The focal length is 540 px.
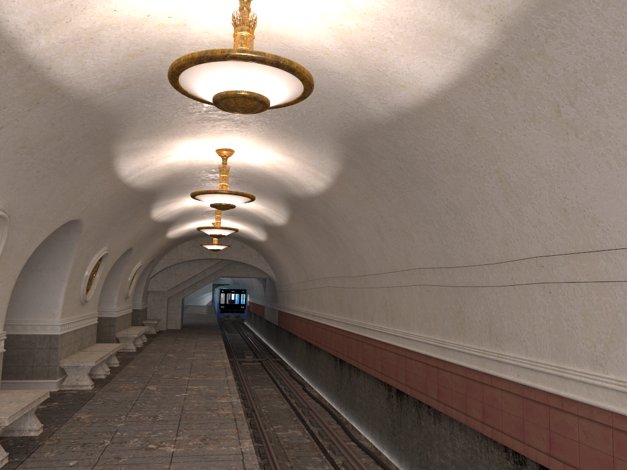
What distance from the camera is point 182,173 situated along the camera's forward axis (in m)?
9.82

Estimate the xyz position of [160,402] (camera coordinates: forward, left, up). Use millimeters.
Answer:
(8707, 2460, -2685)

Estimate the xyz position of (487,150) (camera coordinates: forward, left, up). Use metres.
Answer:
(4.71, -1.51, 0.74)

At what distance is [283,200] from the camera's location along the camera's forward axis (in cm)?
1146

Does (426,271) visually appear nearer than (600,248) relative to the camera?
No

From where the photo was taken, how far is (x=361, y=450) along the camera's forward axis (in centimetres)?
984

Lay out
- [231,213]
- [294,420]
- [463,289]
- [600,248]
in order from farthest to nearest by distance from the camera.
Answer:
[231,213] > [294,420] > [463,289] > [600,248]

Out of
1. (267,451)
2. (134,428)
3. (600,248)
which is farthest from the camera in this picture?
(267,451)

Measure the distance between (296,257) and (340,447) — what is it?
7.27m

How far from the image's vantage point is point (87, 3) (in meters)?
3.74

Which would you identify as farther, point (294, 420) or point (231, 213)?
point (231, 213)

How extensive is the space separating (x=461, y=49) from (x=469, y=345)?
367 centimetres

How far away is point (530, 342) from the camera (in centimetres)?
516

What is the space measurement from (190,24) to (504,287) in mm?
3853

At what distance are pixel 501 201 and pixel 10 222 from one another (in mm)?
5250

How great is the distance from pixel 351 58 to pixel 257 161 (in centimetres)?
456

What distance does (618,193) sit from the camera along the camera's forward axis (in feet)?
12.1

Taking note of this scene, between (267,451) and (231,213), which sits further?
(231,213)

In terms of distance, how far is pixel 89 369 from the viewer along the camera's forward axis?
9.72 metres

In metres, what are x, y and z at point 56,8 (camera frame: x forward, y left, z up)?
(3.63, 1.72, 1.52)

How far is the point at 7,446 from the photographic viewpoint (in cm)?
617

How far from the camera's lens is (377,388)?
10.0 metres

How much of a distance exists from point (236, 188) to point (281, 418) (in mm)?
5439
